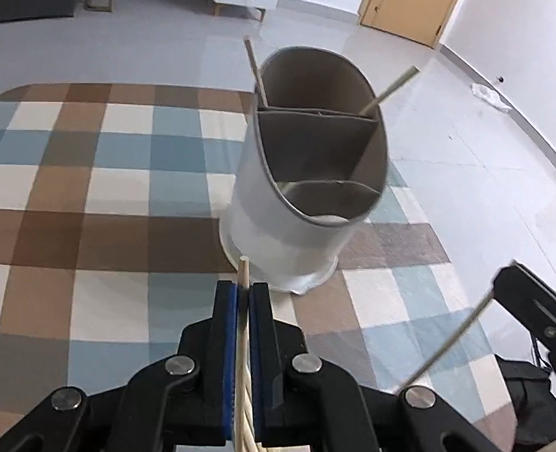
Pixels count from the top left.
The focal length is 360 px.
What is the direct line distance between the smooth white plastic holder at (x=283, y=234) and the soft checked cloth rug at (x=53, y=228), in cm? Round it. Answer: 21
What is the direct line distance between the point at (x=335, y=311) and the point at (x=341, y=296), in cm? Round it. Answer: 2
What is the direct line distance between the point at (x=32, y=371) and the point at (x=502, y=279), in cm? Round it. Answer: 29
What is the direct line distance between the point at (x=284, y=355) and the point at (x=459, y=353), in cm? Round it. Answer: 33
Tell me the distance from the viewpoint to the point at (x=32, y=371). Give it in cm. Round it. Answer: 20
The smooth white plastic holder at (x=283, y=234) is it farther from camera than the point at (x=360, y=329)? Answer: No.
